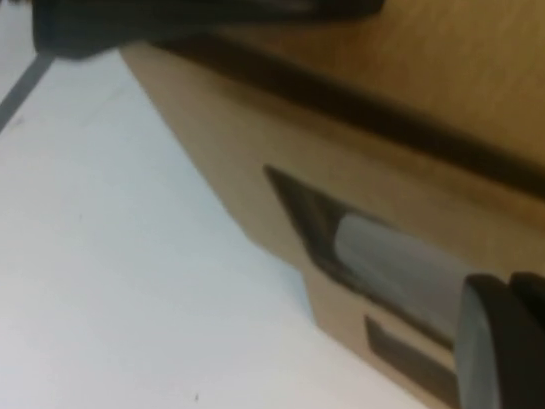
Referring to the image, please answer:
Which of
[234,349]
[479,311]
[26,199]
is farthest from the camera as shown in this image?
[26,199]

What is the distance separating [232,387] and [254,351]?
0.095ft

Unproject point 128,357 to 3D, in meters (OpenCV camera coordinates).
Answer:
(-0.110, 0.117, 0.464)

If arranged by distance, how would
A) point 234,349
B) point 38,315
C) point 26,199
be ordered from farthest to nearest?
point 26,199 → point 38,315 → point 234,349

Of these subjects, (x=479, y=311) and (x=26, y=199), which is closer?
(x=479, y=311)

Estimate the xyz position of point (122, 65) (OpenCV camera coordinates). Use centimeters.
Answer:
(-16.2, -15.0, 65.5)

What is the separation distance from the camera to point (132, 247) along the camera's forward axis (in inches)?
20.45

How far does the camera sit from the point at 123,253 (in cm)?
51.8

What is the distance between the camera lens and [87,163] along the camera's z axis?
1.936 ft

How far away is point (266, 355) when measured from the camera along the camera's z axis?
1.413 ft

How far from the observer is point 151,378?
44.9cm

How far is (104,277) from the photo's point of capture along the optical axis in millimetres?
512

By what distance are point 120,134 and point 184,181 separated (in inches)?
4.08

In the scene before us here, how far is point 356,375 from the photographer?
0.40 meters

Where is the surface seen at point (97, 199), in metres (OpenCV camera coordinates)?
(-0.162, -0.005, 0.561)

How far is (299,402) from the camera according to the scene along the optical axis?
406 millimetres

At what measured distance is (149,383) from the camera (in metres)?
0.45

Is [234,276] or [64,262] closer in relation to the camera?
[234,276]

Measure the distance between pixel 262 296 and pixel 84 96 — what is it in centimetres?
32.8

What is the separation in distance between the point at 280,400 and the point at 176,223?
0.18 metres

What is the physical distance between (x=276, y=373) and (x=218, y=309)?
71mm

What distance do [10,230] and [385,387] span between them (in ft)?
1.24

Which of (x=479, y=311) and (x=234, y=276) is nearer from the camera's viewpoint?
(x=479, y=311)
